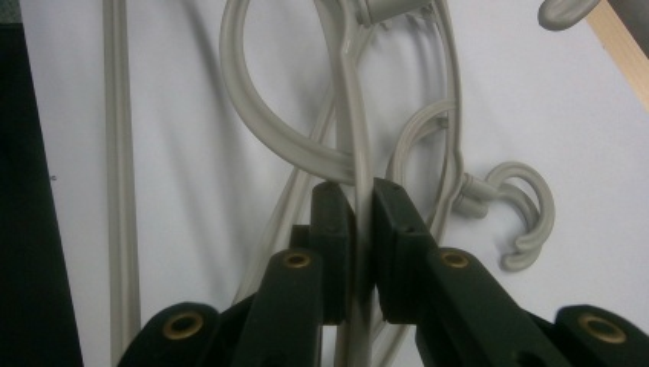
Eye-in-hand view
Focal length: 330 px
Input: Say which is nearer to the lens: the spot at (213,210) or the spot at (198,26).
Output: spot at (213,210)
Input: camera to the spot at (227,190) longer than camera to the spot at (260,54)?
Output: No
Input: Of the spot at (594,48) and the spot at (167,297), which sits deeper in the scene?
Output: spot at (594,48)
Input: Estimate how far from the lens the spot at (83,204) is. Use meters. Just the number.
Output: 0.193
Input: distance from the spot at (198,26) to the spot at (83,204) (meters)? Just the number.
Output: 0.147
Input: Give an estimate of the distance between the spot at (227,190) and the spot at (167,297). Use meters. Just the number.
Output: 0.071
